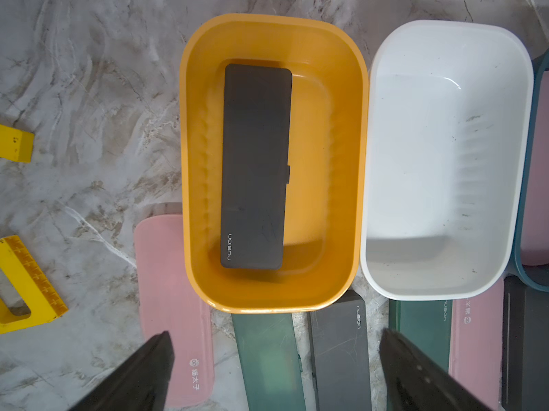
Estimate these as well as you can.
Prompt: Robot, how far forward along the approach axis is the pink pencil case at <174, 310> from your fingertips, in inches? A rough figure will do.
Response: Looks like 5 in.

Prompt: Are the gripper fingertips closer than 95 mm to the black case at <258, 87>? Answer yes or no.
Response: no

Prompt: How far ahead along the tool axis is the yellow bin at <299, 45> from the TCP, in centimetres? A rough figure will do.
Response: About 20 cm.

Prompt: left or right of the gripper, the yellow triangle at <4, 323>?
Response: The answer is left.

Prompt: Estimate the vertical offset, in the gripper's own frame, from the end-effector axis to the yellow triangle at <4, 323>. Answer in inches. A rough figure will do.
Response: You'd move 5 in down.

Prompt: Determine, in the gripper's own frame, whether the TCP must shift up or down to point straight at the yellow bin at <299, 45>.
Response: It's up in the gripper's frame.

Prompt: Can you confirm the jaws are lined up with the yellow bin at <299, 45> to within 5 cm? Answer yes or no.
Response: no

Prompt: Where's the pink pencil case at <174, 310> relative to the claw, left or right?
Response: Left.

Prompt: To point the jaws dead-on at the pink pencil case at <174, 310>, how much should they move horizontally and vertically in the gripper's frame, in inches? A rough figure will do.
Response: You'd move 5 in left and 5 in down.

